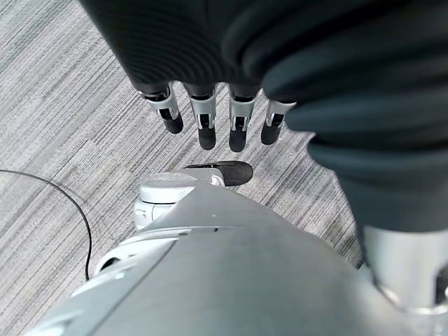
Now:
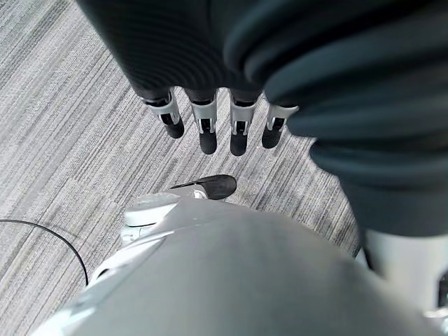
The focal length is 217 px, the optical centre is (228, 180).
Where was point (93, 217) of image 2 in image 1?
[106, 183]
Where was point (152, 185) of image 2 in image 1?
[168, 161]
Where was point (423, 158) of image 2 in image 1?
on the gripper
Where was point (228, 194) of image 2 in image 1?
[243, 181]
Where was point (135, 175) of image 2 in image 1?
[153, 148]
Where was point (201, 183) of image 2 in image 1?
[218, 166]
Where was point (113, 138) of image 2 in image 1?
[136, 107]
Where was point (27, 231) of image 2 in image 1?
[40, 186]
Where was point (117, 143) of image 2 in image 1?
[139, 113]
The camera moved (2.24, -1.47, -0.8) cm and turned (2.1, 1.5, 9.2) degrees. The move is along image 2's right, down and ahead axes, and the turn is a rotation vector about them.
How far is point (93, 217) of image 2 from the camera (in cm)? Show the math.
In image 1: (106, 183)
Lens distortion: small
Without the rotation = (106, 183) rotated by (-2.1, -1.5, -9.2) degrees = (101, 211)
Parallax in x = 101 − 93 = 8 px, too small to triangulate
Depth ≈ 48.4 cm
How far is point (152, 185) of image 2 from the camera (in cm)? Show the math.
In image 1: (168, 161)
Lens distortion: small
Without the rotation = (168, 161) rotated by (-2.1, -1.5, -9.2) degrees = (160, 179)
Parallax in x = 160 − 152 = 8 px, too small to triangulate
Depth ≈ 49.7 cm
